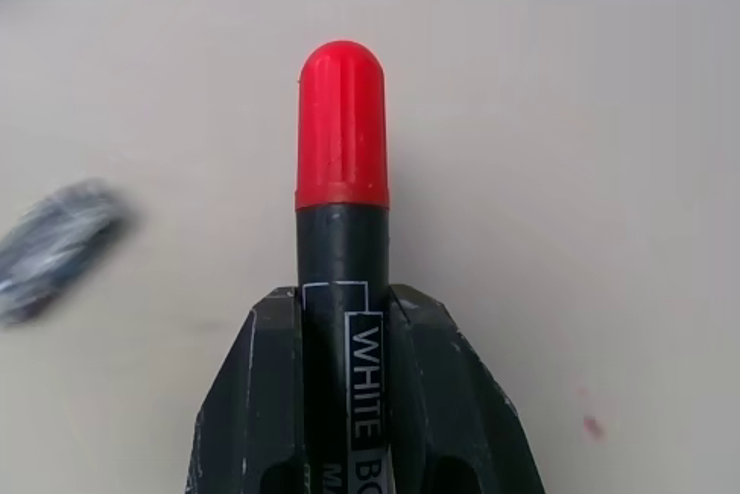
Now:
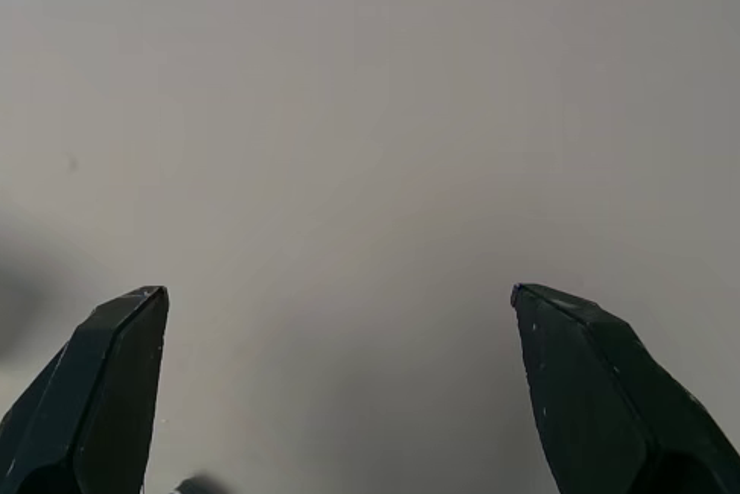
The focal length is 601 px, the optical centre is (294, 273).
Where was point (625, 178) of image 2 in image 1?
[646, 6]
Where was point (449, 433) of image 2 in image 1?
[405, 213]
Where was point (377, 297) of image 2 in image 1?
hidden
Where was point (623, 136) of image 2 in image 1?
out of view
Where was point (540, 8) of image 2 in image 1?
out of view
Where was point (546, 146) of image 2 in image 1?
out of view
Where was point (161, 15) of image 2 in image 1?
out of view
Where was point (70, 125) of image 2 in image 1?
out of view
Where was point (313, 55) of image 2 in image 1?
out of view
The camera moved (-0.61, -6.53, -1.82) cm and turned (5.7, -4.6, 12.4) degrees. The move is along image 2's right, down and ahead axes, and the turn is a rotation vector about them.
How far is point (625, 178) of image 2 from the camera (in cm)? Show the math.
Match in image 1: (646, 6)
Lens distortion: small
Without the rotation = (646, 6) rotated by (-5.7, 4.6, -12.4) degrees = (635, -10)
Shift in y = -10 - 178 = -188 px
Pixels from centre = -10 - 273 = -283 px
Depth = (focal length · move down - pixels from centre · move ahead) / shift = (601 · (-6.53) - (-283) · (-1.82)) / (-188) = (-3924.53 - 515.06) / (-188) = -4439.59 / (-188) = 23.6 cm
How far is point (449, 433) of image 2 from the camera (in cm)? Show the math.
Match in image 1: (405, 213)
Lens distortion: small
Without the rotation = (405, 213) rotated by (-5.7, 4.6, -12.4) degrees = (445, 244)
Shift in y = 244 - 433 = -189 px
Pixels from centre = 244 - 273 = -29 px
Depth = (focal length · move down - pixels from centre · move ahead) / shift = (601 · (-6.53) - (-29) · (-1.82)) / (-189) = (-3924.53 - 52.78) / (-189) = -3977.31 / (-189) = 21.0 cm
